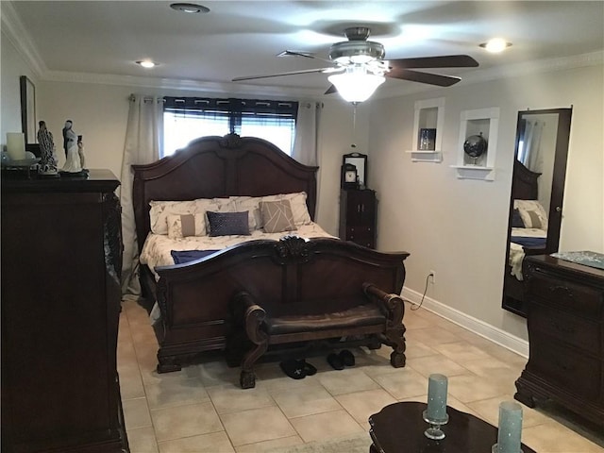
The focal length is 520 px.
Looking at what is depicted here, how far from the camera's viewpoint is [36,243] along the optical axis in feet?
7.33

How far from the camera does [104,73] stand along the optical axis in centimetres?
499

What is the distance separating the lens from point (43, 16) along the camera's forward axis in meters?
2.82

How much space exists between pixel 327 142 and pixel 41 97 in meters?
3.01

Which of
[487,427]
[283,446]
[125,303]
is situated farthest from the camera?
[125,303]

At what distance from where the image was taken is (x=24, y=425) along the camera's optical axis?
7.61 ft

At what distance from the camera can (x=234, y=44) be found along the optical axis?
3432 millimetres

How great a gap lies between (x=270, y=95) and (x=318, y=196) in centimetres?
128

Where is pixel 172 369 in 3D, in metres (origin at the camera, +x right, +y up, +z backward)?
(-0.92, -1.02, -3.71)

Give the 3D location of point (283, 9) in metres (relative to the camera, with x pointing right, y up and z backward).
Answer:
(-0.09, 1.05, -2.53)

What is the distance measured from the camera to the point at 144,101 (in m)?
5.25

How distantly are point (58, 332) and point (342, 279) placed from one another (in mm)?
2256

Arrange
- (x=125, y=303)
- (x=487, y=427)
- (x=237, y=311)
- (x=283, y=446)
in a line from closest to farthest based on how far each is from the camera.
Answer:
1. (x=487, y=427)
2. (x=283, y=446)
3. (x=237, y=311)
4. (x=125, y=303)

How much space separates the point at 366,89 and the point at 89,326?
189 centimetres

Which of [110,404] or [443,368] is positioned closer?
[110,404]

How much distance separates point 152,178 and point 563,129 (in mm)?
3791

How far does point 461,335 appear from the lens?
4609 millimetres

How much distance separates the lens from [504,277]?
14.2 feet

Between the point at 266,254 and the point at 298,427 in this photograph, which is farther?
the point at 266,254

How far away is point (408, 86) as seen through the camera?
5.32 m

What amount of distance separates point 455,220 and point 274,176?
204 cm

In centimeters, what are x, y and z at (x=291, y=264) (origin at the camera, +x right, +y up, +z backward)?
(-8, -29, -391)
